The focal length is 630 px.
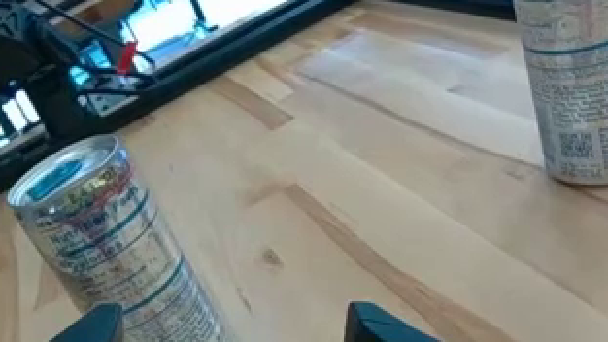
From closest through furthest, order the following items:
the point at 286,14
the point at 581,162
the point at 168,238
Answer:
1. the point at 168,238
2. the point at 581,162
3. the point at 286,14

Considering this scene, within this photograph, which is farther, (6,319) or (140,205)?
(6,319)

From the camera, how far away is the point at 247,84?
2.177ft

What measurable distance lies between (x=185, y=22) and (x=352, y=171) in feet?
10.587

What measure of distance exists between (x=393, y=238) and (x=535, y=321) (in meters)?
0.099

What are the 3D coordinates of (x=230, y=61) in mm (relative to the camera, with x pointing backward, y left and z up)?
(-732, 86, 124)

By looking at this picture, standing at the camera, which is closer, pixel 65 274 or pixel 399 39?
pixel 65 274

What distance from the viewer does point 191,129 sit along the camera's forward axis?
61.5 cm

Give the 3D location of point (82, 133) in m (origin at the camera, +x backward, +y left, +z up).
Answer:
(-0.684, 0.247, 0.043)

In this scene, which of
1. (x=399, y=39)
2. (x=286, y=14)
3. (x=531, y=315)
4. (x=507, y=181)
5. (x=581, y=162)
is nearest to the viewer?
(x=531, y=315)

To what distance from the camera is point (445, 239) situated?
35.2cm

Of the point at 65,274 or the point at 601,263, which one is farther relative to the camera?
the point at 601,263

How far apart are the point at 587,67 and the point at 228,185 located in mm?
259

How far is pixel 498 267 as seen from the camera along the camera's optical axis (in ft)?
1.059

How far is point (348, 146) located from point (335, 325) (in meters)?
0.185

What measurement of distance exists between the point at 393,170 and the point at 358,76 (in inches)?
6.79

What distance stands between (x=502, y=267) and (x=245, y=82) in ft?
1.336

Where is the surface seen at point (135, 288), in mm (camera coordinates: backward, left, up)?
(-244, 67, -47)

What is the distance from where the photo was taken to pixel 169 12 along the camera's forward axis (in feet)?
11.250

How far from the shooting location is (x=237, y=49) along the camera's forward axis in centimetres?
73.0

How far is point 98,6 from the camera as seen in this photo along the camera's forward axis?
1714mm

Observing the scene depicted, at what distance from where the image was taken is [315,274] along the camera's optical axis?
36.2 centimetres

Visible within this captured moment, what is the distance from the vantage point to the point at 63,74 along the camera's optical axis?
650mm
